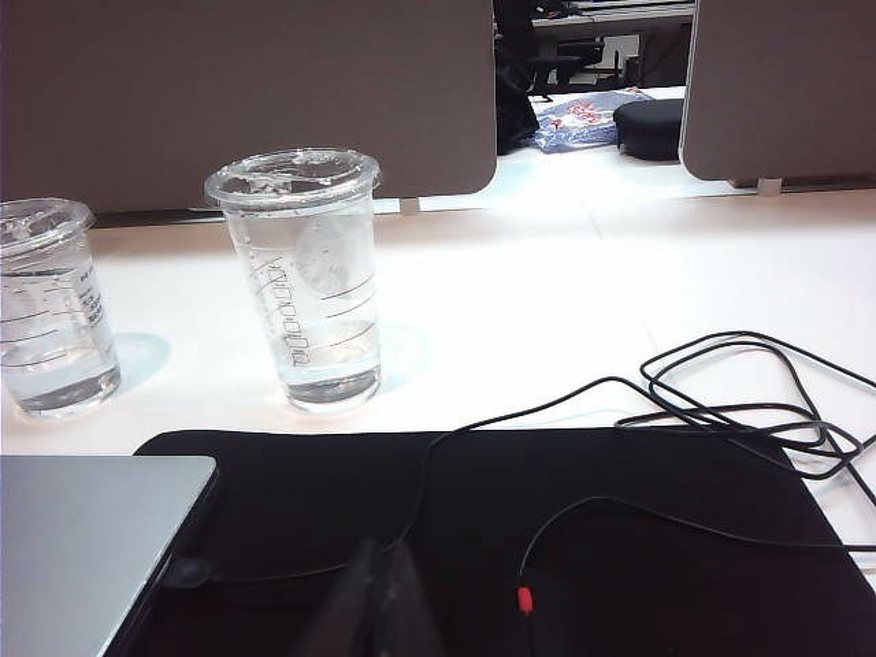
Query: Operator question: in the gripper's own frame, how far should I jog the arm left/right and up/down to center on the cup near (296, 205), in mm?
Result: 73 mm to the left / 32 mm down
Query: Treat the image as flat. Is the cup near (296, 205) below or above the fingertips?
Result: above
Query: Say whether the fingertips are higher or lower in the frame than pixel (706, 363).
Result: lower
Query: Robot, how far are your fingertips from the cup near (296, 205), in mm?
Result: 253 mm
